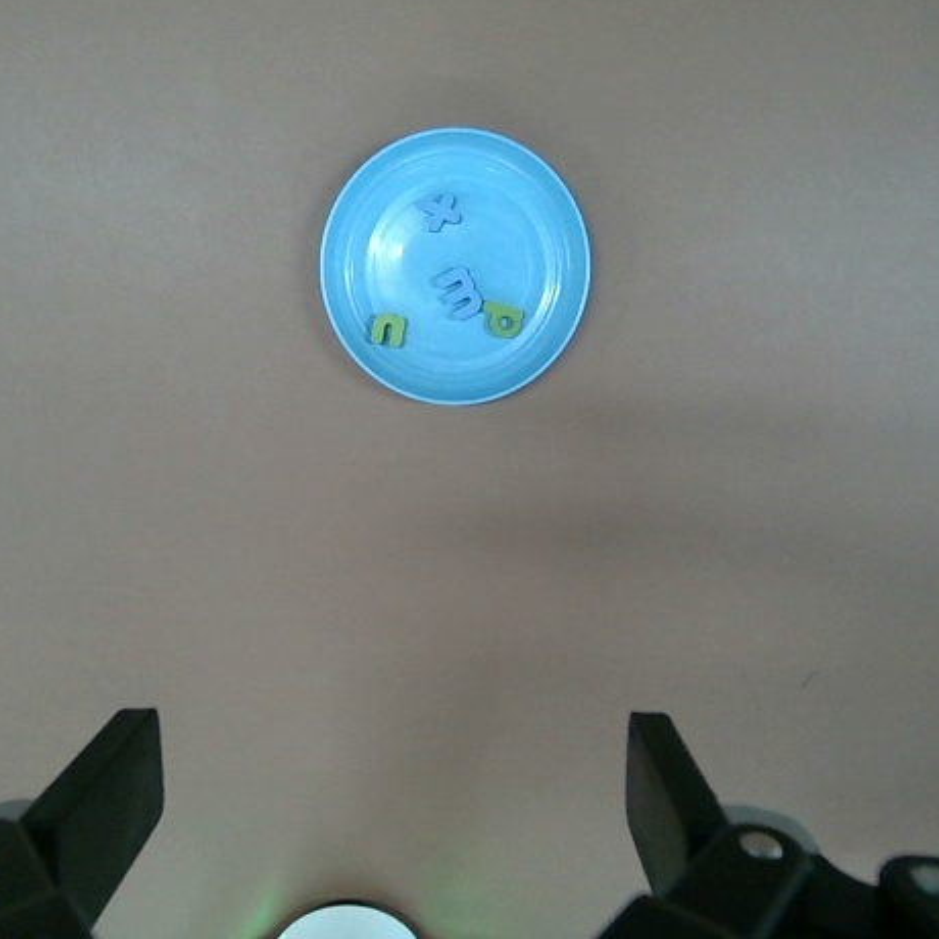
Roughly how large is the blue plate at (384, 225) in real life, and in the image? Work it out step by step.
Physical size ≈ 19.9 cm
Edge pixels: (455, 129), (455, 405)
Size in pixels = 405 - 129 = 276 px
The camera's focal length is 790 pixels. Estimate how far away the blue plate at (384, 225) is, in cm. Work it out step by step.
Depth = focal length · physical size / size in pixels = 790 · 19.9 / 276 = 57.0 cm
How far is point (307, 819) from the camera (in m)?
0.700
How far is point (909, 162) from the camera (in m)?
0.607
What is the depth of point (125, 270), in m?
0.593
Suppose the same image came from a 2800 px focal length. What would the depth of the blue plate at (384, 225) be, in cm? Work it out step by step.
Depth = focal length · physical size / size in pixels = 2800 · 19.9 / 276 = 201.9 cm
